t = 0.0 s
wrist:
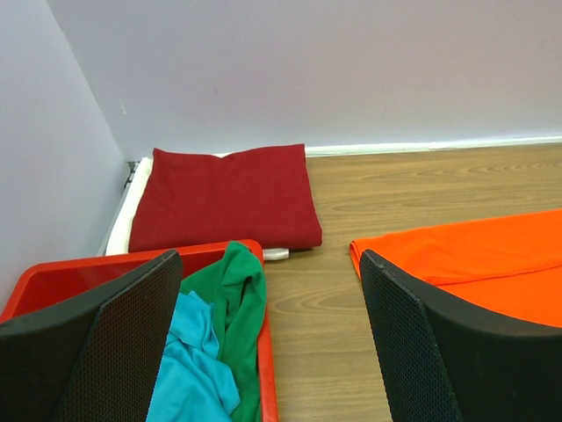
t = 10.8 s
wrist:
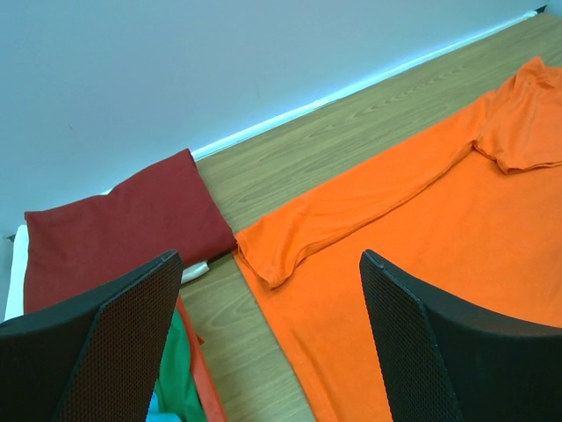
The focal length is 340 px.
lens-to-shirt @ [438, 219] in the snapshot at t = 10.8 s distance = 0.441 m
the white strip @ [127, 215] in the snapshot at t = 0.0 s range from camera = 0.525 m
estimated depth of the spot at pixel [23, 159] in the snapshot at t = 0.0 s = 0.431 m
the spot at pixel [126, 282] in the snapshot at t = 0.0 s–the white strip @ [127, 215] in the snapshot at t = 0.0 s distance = 0.462 m
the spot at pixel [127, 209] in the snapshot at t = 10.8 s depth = 0.508 m
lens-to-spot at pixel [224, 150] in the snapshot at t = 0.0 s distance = 0.689 m
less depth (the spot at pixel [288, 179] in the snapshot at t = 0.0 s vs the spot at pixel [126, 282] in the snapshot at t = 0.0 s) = the spot at pixel [126, 282] in the snapshot at t = 0.0 s
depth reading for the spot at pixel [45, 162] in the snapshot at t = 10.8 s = 0.550 m
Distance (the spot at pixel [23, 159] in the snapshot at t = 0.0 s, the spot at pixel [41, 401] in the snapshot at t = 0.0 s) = 0.473 m
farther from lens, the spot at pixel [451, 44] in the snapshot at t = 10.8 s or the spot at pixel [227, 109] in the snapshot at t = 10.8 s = the spot at pixel [451, 44] in the snapshot at t = 10.8 s
